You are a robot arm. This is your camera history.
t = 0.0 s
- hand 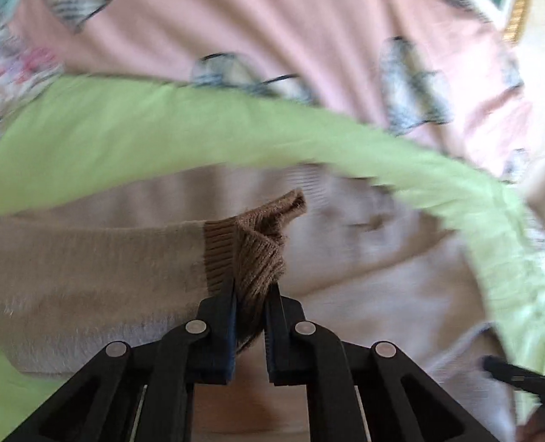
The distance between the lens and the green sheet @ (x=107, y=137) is 24 centimetres.
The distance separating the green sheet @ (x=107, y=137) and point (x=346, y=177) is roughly 30 centimetres.
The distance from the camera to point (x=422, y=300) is 28 centimetres.
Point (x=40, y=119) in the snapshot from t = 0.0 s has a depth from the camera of 22 centimetres.
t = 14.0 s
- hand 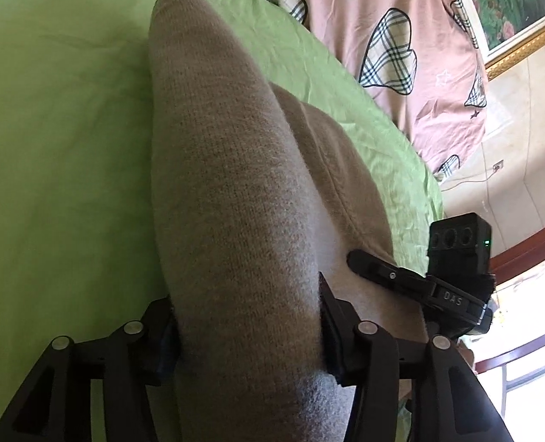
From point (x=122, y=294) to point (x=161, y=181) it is 5 centimetres.
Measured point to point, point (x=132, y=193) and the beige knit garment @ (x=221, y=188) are 6 centimetres apart.
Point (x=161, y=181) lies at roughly 10 centimetres from the camera.
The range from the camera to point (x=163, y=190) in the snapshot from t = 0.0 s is 23 centimetres.
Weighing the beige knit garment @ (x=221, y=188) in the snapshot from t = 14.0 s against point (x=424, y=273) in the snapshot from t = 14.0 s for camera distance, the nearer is the beige knit garment @ (x=221, y=188) in the snapshot from t = 14.0 s.
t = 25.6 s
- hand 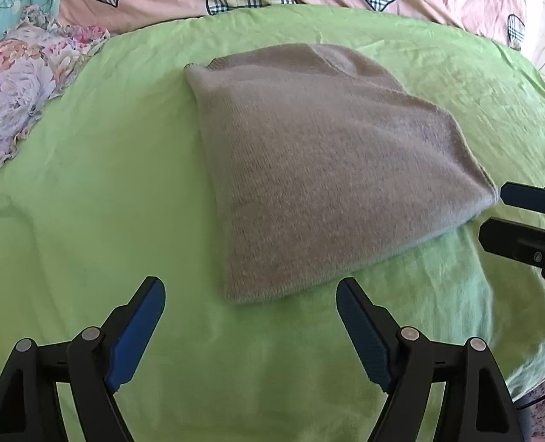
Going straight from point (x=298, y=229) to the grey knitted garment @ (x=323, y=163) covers 5 centimetres.
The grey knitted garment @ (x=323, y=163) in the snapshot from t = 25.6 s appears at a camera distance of 16 centimetres.
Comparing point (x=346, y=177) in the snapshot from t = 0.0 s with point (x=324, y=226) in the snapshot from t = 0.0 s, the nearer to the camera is point (x=324, y=226) in the snapshot from t = 0.0 s.
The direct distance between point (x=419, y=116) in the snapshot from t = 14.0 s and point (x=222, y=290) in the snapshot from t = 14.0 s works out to 71 centimetres.
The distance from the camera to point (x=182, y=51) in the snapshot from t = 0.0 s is 30 centimetres.
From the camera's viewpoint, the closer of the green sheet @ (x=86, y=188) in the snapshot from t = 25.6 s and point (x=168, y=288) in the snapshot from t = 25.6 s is point (x=168, y=288) in the snapshot from t = 25.6 s.
